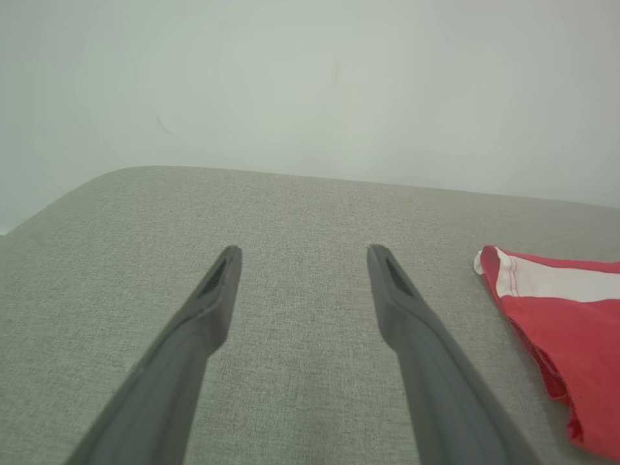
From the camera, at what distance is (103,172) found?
0.648 metres

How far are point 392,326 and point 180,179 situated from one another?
0.412 metres

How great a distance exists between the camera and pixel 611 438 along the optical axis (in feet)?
0.514

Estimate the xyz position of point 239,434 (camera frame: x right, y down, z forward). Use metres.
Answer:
(-0.039, 0.111, 0.163)

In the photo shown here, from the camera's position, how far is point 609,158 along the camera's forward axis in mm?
606

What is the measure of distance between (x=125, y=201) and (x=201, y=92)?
30.7cm

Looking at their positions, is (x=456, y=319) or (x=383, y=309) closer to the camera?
(x=383, y=309)

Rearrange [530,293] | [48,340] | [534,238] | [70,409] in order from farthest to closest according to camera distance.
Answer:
[534,238] > [530,293] > [48,340] > [70,409]

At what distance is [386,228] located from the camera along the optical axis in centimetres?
33.1

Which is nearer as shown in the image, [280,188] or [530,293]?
[530,293]

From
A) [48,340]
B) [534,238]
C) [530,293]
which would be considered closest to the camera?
[48,340]

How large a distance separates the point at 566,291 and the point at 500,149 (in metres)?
0.440

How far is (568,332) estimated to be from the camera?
20.7 centimetres

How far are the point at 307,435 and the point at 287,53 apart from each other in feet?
1.858

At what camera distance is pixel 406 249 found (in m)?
0.301

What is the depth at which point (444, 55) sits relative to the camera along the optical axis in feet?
1.759

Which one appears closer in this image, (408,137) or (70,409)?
(70,409)

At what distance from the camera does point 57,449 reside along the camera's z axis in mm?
149

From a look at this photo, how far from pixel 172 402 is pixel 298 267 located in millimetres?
210

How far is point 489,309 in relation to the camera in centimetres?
24.4

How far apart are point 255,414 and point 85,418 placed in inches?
3.79

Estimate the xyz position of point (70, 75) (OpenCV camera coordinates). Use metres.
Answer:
(-0.449, -0.294, 0.560)

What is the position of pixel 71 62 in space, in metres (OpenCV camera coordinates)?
(-0.438, -0.314, 0.550)
